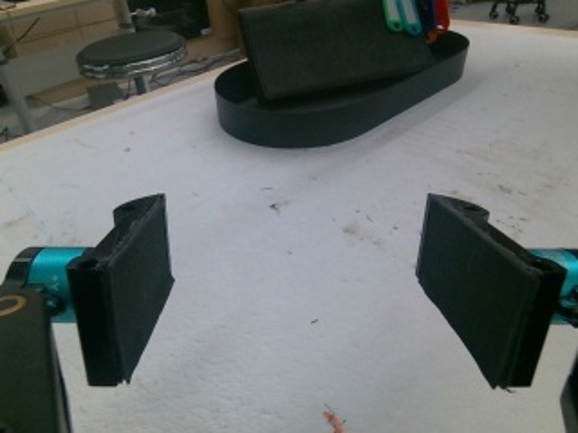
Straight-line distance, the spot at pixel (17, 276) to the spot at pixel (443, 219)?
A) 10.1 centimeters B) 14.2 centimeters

A

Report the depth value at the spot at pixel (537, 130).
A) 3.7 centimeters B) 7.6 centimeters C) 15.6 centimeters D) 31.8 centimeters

D

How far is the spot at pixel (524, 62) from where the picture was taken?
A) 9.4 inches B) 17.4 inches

B

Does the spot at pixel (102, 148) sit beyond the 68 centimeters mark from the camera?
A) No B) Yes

A

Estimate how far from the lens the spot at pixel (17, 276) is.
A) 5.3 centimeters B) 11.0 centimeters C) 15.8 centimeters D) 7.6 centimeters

D

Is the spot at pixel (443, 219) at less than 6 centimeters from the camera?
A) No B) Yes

A

